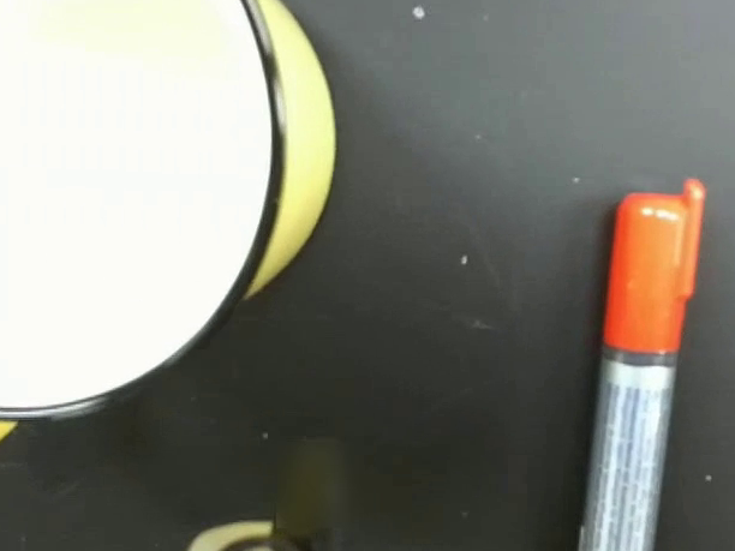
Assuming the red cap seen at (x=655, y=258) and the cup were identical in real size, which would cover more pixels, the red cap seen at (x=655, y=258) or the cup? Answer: the cup
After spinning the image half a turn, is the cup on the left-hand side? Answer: no
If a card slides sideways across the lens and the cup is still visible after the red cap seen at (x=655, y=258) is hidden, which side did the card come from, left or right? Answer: right
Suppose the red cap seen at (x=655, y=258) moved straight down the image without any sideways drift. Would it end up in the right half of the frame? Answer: yes
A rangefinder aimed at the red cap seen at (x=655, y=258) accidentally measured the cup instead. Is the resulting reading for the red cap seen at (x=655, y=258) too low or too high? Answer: too low
